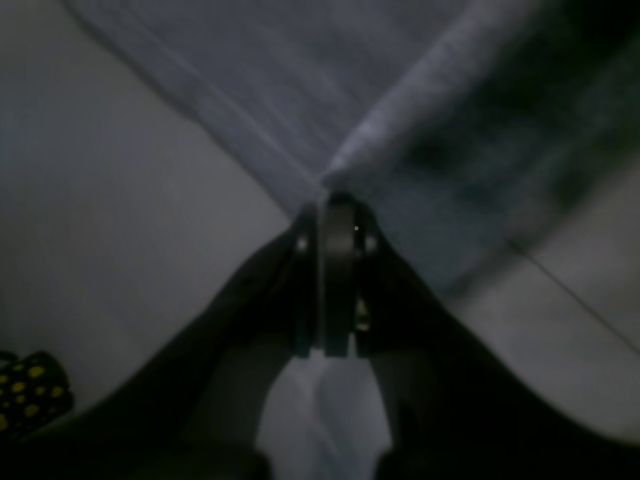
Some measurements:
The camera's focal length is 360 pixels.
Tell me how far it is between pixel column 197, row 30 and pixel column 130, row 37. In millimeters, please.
About 57 millimeters, straight-line.
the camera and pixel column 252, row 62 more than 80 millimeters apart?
Yes.
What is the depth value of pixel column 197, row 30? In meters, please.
Its depth is about 0.20 meters.
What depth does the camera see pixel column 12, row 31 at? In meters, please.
Depth: 0.29 meters.
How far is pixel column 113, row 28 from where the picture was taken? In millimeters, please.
Looks like 228 millimeters.
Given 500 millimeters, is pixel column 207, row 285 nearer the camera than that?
Yes.
